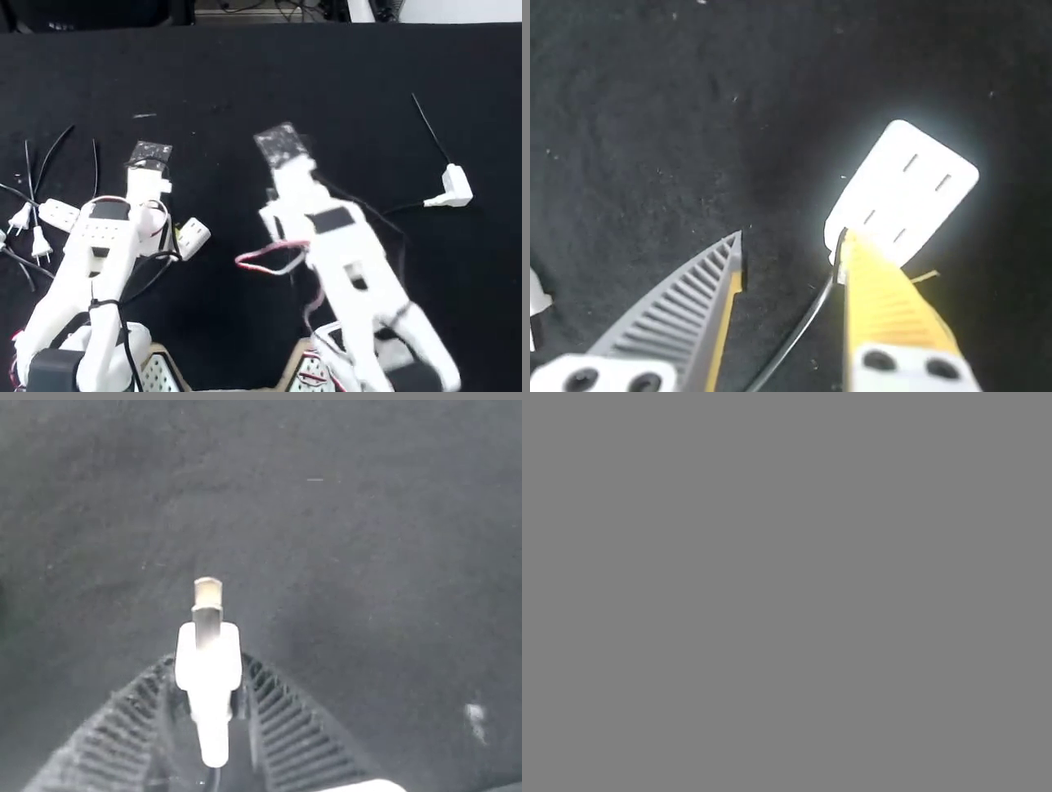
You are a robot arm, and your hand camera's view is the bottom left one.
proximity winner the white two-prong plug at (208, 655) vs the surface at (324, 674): the white two-prong plug at (208, 655)
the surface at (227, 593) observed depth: 6.7 inches
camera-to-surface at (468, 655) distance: 7.1 inches
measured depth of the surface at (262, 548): 6.8 inches
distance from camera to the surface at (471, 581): 7.1 inches
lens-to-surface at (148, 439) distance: 6.7 inches
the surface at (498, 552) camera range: 7.2 inches
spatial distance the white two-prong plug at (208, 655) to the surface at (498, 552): 5.2 inches
